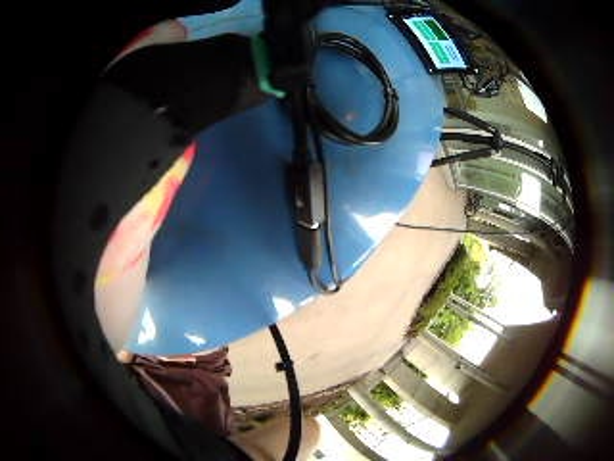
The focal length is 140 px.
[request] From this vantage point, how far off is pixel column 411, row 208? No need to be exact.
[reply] 1.14 meters
